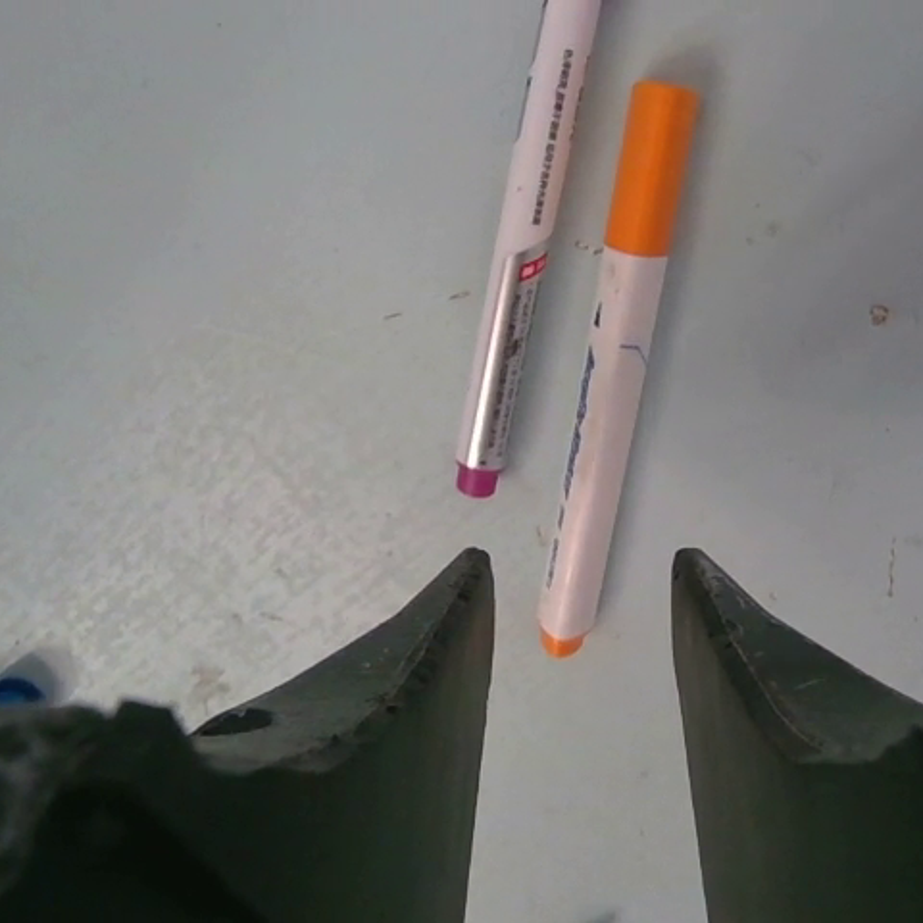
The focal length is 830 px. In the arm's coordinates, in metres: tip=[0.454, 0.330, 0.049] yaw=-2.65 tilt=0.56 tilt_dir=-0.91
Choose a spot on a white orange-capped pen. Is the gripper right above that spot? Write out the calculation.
White orange-capped pen: at (652, 162)
Spot straight below the gripper: (596, 499)
Gap right in the picture ≈ 0.011 m
Gap up in the picture ≈ 0.068 m
Picture right, in the arm's axes = (cos(yaw), sin(yaw)) = (cos(-2.65), sin(-2.65)) = (-0.882, -0.472)
Picture up, in the arm's axes = (-sin(yaw), cos(yaw)) = (0.472, -0.882)
Move = gap right · picture right + gap up · picture up = 0.011 · (-0.882, -0.472) + 0.068 · (0.472, -0.882) = (0.022, -0.065) m
Goal = tip + move = (0.454, 0.330) + (0.022, -0.065) = (0.476, 0.265) m
Distance to move = √(0.022² + (-0.065)²) = 0.069 m
Lined up (within 0.02 m)? 0.069 ≥ 0.02, so no
